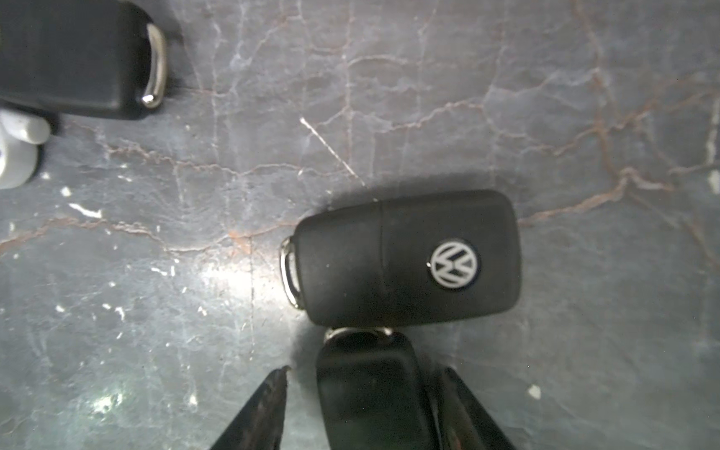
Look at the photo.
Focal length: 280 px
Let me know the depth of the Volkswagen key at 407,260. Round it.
Approx. 3 in

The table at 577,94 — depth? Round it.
Approx. 3 in

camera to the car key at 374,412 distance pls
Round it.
Approx. 3 in

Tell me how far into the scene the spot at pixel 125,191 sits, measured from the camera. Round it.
Approx. 4 in

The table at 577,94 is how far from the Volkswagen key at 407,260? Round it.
Approx. 3 in

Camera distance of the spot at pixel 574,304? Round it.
Approx. 4 in

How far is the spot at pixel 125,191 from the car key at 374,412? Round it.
Approx. 4 in

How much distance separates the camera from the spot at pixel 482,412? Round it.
Approx. 3 in

